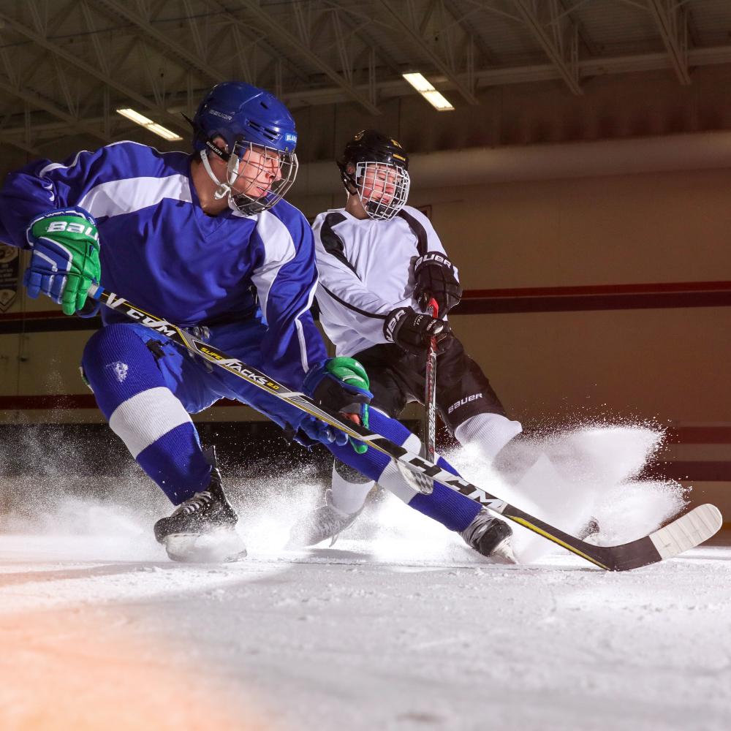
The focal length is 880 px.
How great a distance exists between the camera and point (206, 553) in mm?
1801

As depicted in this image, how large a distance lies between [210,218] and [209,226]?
3 cm

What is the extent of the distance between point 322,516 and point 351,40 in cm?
685

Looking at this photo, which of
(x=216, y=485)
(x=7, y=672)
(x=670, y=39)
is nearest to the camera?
(x=7, y=672)

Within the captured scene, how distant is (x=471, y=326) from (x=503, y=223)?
113cm

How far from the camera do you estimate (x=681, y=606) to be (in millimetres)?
1163

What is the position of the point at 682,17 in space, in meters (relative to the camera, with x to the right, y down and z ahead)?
(2.79, -3.06, 7.73)

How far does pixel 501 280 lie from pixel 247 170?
7.36 meters

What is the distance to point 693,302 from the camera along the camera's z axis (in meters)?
8.48

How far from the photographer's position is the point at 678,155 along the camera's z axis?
8102 millimetres

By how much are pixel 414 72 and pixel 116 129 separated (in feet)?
13.5

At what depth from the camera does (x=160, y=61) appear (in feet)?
29.8

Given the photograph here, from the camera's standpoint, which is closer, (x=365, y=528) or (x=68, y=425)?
(x=365, y=528)

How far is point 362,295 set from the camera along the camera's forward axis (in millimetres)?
2930

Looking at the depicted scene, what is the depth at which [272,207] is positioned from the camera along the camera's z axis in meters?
2.25

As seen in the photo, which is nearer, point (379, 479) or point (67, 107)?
point (379, 479)

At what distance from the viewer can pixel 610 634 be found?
0.91 meters

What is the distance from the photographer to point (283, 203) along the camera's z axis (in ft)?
7.54

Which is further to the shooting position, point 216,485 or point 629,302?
point 629,302

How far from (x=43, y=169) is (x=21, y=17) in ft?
22.9

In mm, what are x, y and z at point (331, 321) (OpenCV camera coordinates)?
(-119, -155, 3080)

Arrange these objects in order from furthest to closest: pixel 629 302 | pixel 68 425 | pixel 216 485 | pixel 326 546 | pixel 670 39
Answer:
1. pixel 68 425
2. pixel 629 302
3. pixel 670 39
4. pixel 326 546
5. pixel 216 485

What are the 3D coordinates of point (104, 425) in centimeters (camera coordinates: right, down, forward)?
(-302, 70, 1017)
